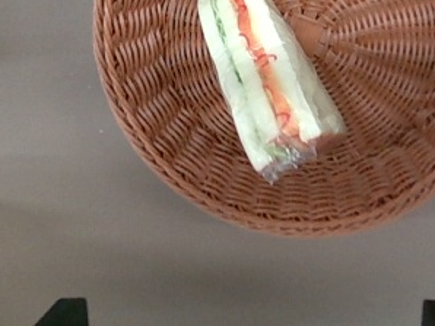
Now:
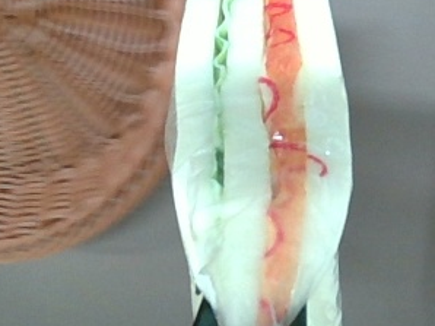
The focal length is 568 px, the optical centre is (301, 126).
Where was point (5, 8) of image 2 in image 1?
[328, 39]
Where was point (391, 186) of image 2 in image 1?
out of view
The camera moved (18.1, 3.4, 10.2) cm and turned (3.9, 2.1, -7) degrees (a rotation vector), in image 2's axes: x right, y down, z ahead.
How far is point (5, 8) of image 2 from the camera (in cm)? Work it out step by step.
Match in image 1: (328, 39)
Lens distortion: small
Without the rotation = (328, 39) rotated by (-3.9, -2.1, 7) degrees = (315, 81)
Shift in x = 315 − 5 = 310 px
Pixels from centre = 315 − 301 = 14 px
Depth = (focal length × move right − pixels from centre × move ahead) / shift = (568 × 18.1 − 14 × 10.2) / 310 = (10280.8 − 142.8) / 310 = 10138 / 310 = 32.7 cm
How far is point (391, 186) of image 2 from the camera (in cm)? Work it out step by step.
Match in image 1: out of view, so can't triangulate
Depth ≈ 35.6 cm
